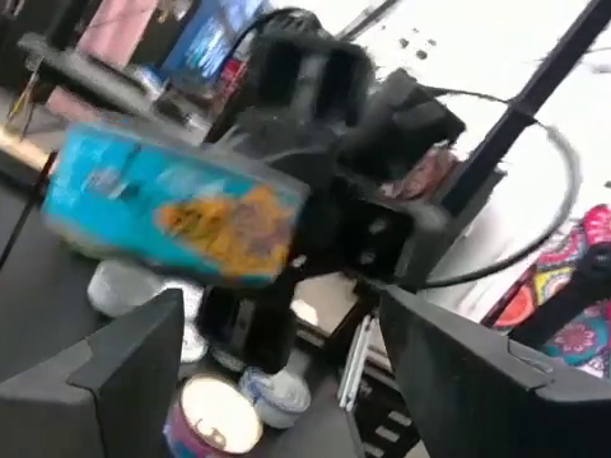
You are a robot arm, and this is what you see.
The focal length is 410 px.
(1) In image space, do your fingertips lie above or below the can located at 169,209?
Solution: below
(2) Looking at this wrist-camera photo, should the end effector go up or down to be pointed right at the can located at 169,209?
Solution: up
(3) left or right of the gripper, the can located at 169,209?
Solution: left
